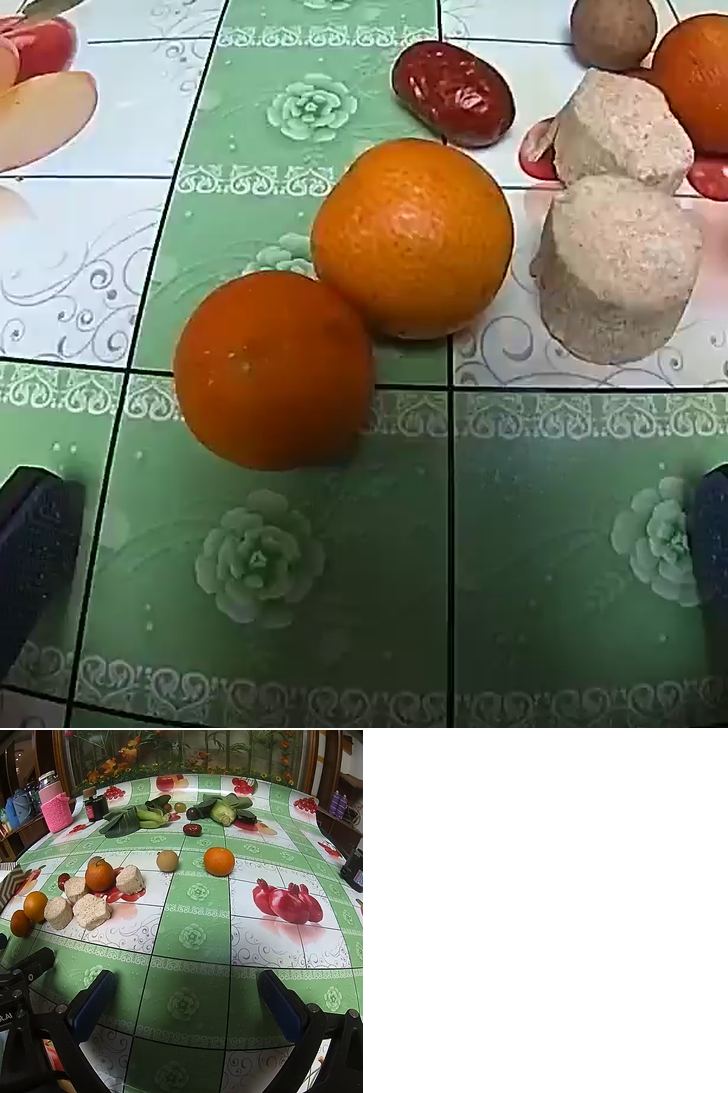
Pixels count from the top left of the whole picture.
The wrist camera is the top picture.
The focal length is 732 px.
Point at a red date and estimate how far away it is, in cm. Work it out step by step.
Pixel: (454, 91)
Edge pixels: (403, 51), (506, 134)
Size in pixels = √((506 - 403)² + (134 - 51)²) = 132 px
Physical size ≈ 2.9 cm
Distance from the camera = focal length × physical size / size in pixels = 732 × 2.9 / 132 = 16.1 cm
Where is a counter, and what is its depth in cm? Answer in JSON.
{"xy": [324, 670], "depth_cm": 9.6}
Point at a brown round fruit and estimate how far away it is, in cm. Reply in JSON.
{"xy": [611, 24], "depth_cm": 16.0}
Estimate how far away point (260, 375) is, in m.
0.10
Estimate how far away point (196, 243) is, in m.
0.14
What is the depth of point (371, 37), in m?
0.18
